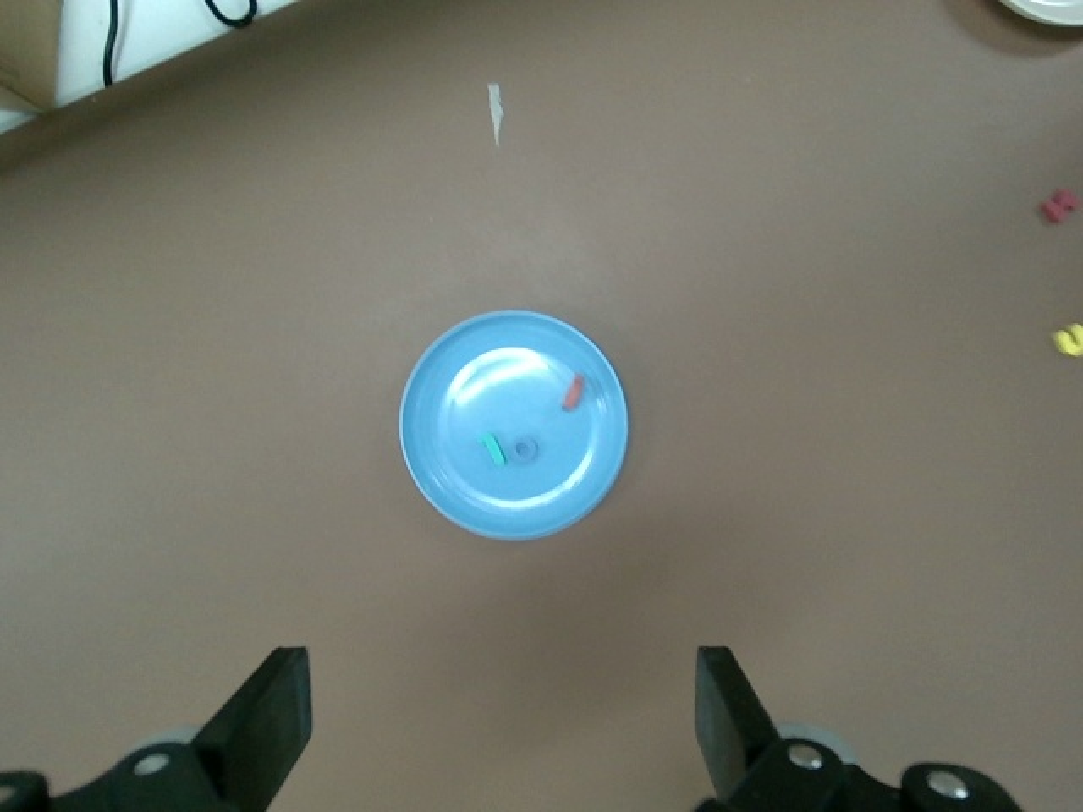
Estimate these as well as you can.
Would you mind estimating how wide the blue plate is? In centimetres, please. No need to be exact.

20 centimeters

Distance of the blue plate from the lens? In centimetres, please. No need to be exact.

59 centimeters

